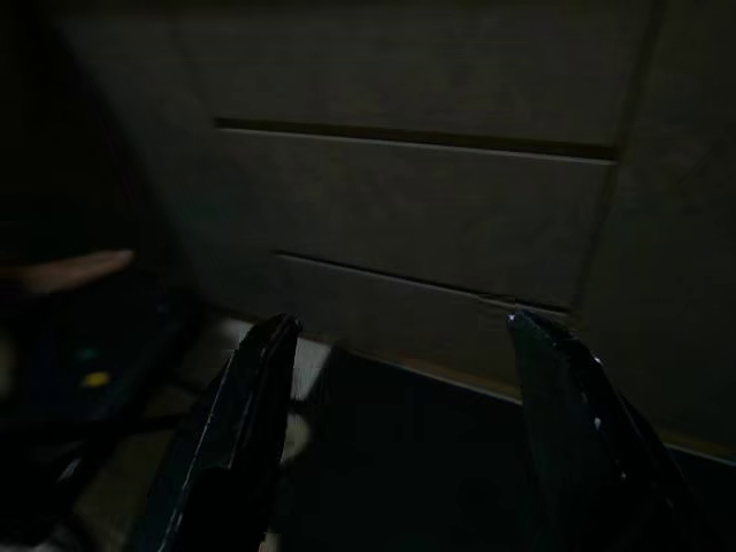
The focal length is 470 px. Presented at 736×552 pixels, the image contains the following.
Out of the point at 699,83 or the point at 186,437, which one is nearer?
the point at 186,437

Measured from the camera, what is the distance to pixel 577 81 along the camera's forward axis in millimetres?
410

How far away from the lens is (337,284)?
2.641 ft

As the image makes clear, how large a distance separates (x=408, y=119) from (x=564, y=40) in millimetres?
169

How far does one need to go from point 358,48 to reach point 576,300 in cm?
41.0

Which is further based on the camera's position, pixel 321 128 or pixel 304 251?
pixel 304 251

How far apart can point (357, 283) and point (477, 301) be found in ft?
0.666

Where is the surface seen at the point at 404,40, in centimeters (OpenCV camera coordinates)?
(2.9, -21.5, 44.2)

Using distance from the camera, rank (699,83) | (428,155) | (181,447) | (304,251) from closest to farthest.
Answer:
(181,447)
(699,83)
(428,155)
(304,251)

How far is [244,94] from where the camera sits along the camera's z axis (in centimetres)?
56.7

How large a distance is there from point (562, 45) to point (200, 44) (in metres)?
0.391

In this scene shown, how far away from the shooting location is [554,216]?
0.525 meters

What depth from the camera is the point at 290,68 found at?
514 millimetres

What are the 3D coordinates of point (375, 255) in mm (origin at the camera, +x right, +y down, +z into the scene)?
(2, -20, 707)

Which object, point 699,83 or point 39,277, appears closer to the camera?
point 699,83

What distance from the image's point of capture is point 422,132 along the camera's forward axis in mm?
512

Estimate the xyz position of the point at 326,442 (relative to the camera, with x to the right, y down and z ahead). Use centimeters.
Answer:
(-8.9, 32.1, 86.2)

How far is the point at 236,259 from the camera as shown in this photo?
0.864 meters

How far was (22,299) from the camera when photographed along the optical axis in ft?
2.533

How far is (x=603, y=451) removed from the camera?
7.0cm

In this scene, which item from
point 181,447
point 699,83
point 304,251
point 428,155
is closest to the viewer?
point 181,447

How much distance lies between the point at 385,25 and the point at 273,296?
0.592 m

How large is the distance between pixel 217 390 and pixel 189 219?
820mm
